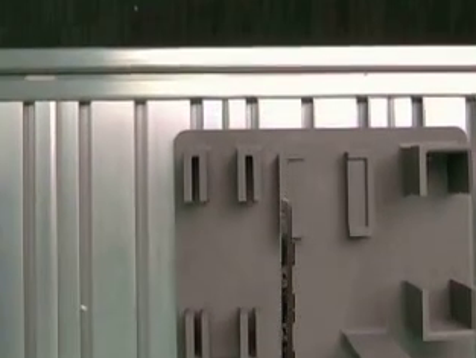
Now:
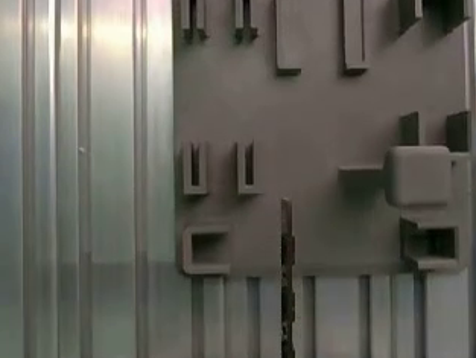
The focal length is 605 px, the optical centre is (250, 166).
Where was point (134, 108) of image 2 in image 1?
[136, 267]
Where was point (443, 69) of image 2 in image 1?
[446, 231]
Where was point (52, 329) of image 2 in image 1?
out of view
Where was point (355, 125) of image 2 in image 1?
[357, 289]
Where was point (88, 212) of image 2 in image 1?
out of view
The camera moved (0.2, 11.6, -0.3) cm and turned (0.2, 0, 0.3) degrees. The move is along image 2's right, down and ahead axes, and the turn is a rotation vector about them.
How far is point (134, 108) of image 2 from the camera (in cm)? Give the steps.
Same point in image 1: (136, 267)
Lens distortion: small
With the camera's turn undone = (136, 267) rotated by (-0.2, 0, -0.3) degrees = (136, 270)
Parallax in y = 270 - 108 = 162 px
Pixels from centre = 270 - 166 = 104 px
Depth = (focal length * move down - pixels from centre * move ahead) / parallax = (605 * 11.6 - 104 * (-0.3)) / 162 = (7018 - (-31.2)) / 162 = 7049.2 / 162 = 43.5 cm
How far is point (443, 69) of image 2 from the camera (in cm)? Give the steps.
Same point in image 1: (446, 231)
Lens distortion: small
With the camera's turn undone = (446, 231) rotated by (-0.2, 0, -0.3) degrees = (446, 232)
Parallax in y = 232 - 69 = 163 px
Pixels from centre = 232 - 166 = 66 px
Depth = (focal length * move down - pixels from centre * move ahead) / parallax = (605 * 11.6 - 66 * (-0.3)) / 163 = (7018 - (-19.8)) / 163 = 7037.8 / 163 = 43.2 cm
